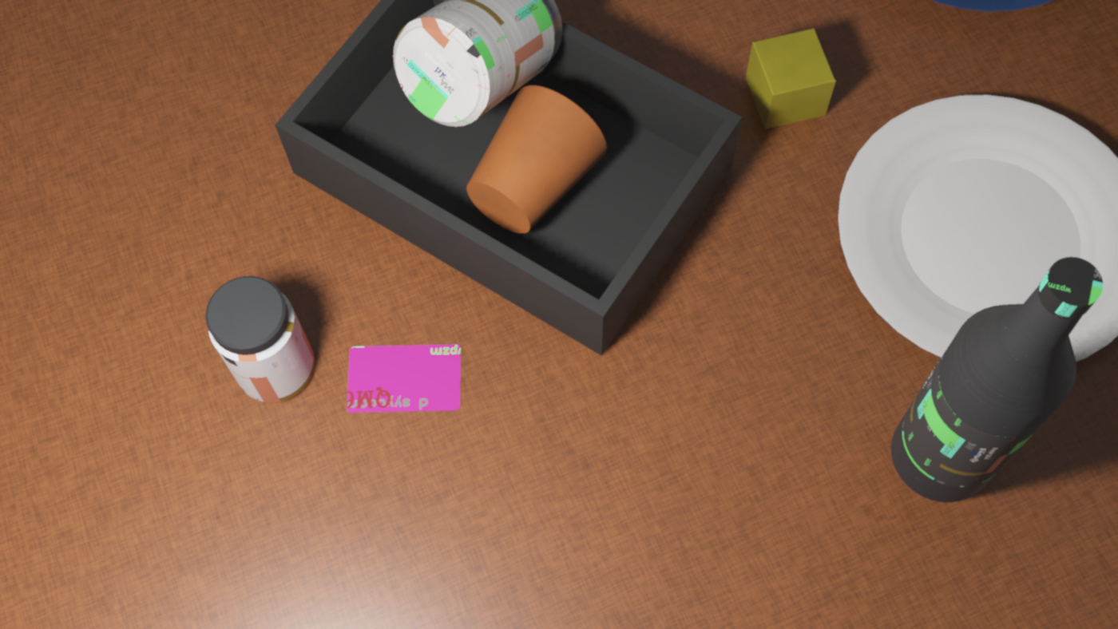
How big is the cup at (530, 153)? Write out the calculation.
Physical size ≈ 11.1 cm
Edge pixels: (477, 207), (578, 107)
Apparent size = √((578 − 477)² + (207 − 107)²) = 142 px
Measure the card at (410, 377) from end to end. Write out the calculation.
Physical size ≈ 8.5 cm
Edge pixels: (348, 379), (459, 377)
Apparent size = √((459 − 348)² + (379 − 377)²) = 111 px
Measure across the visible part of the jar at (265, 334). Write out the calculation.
Physical size ≈ 5.9 cm
Edge pixels: (224, 361), (295, 316)
Apparent size = √((295 − 224)² + (361 − 316)²) = 84 px
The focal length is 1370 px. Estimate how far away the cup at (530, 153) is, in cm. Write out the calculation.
Distance from the camera = focal length × physical size / apparent size = 1370 × 11.1 / 142 = 107.1 cm
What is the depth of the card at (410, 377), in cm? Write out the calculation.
Distance from the camera = focal length × physical size / apparent size = 1370 × 8.5 / 111 = 104.9 cm
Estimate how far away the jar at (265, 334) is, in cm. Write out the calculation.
Distance from the camera = focal length × physical size / apparent size = 1370 × 5.9 / 84 = 96.2 cm
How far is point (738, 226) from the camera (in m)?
1.10
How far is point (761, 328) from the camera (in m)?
1.07
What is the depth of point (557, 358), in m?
1.06
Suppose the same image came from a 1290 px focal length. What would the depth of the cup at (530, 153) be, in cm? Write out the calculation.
Distance from the camera = focal length × physical size / apparent size = 1290 × 11.1 / 142 = 100.8 cm
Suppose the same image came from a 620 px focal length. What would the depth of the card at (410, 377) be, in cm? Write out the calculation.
Distance from the camera = focal length × physical size / apparent size = 620 × 8.5 / 111 = 47.5 cm
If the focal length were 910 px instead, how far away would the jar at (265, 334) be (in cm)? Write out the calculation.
Distance from the camera = focal length × physical size / apparent size = 910 × 5.9 / 84 = 63.9 cm
